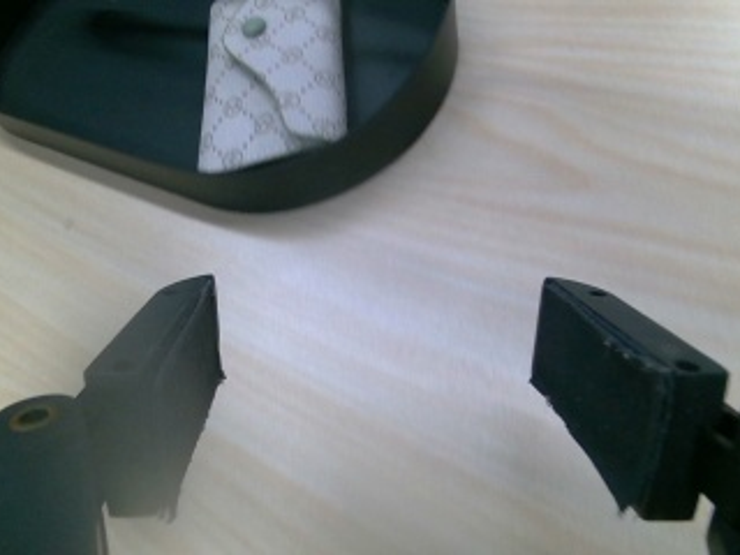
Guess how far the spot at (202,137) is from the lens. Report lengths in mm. 202 mm
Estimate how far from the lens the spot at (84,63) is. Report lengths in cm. 27.3 cm
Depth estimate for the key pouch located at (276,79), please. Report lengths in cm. 18.9 cm
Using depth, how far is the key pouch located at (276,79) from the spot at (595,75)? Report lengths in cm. 12.0 cm
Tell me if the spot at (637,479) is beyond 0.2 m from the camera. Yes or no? No
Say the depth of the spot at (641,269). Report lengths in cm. 16.1 cm
